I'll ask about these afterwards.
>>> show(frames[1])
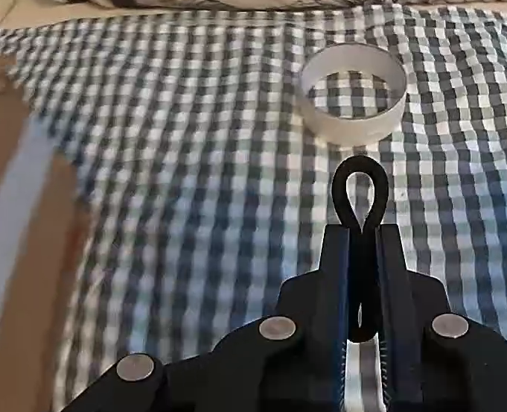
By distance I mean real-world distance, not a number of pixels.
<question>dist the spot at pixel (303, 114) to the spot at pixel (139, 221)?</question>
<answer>14.2 centimetres.</answer>
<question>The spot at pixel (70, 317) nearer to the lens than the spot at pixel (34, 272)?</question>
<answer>Nope.</answer>
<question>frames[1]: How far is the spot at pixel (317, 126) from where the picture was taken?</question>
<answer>32.3 centimetres.</answer>
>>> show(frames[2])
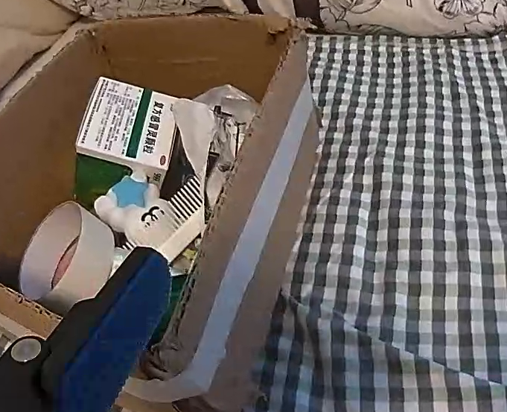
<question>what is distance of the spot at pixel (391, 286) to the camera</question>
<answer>33.0 centimetres.</answer>
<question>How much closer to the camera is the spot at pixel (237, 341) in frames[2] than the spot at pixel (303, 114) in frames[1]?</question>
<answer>8.3 centimetres.</answer>
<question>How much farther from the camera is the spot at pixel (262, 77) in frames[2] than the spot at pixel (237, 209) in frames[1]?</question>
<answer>7.0 centimetres.</answer>
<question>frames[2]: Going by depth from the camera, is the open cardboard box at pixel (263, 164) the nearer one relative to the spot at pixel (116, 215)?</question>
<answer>Yep.</answer>
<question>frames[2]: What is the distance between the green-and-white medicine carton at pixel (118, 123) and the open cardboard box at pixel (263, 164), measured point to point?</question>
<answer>14.9 centimetres.</answer>
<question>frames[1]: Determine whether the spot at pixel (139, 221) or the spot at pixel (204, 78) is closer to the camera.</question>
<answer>The spot at pixel (139, 221).</answer>
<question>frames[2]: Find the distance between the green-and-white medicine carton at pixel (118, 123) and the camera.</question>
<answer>35.6 centimetres.</answer>
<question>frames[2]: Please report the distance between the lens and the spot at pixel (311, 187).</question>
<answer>41.9 centimetres.</answer>
